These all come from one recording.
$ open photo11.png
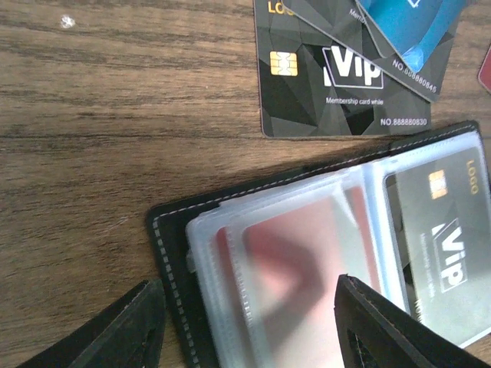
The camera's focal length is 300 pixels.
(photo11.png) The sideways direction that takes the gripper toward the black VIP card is right.
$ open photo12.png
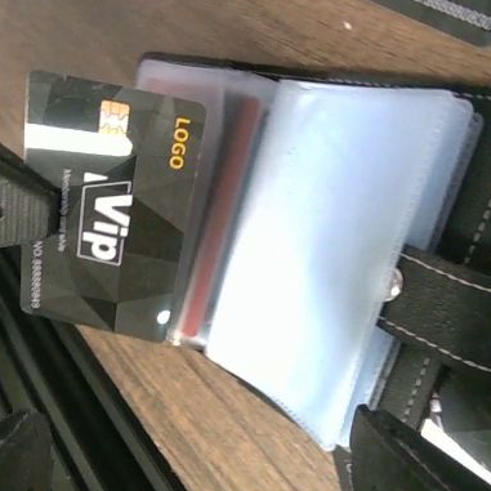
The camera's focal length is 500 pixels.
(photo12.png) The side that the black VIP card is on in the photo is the left.
